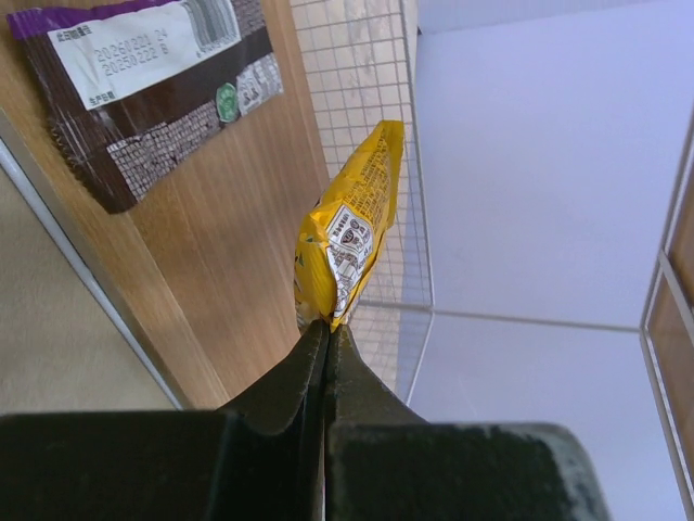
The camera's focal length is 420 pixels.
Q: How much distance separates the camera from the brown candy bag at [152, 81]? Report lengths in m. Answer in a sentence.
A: The camera sees the brown candy bag at [152, 81] at a depth of 0.147 m.
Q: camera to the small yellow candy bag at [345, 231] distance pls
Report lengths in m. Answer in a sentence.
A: From the lens, the small yellow candy bag at [345, 231] is about 0.138 m away.
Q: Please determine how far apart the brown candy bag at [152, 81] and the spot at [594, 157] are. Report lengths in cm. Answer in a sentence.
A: The brown candy bag at [152, 81] and the spot at [594, 157] are 54.9 cm apart.
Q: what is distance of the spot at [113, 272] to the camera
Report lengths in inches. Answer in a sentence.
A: The camera sees the spot at [113, 272] at a depth of 6.1 in.
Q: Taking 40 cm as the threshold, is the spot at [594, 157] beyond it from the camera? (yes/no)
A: yes
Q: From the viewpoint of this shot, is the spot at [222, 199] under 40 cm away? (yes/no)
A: yes
